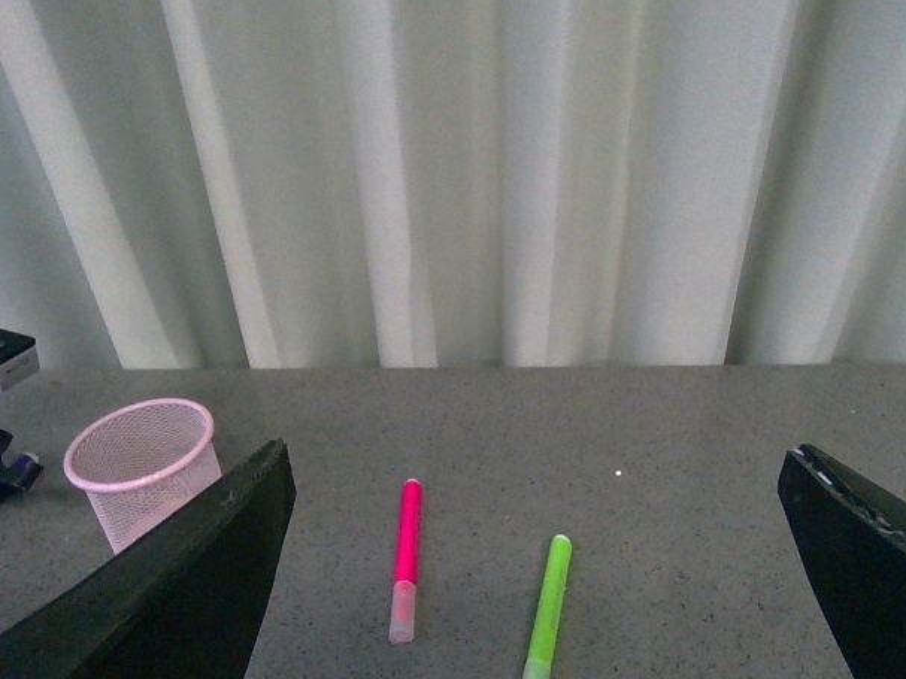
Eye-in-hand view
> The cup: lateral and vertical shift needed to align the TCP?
Shift 250 millimeters left and 225 millimeters down.
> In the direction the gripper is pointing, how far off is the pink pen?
The pink pen is 210 millimeters ahead.
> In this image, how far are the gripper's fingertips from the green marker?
That's about 326 millimeters.
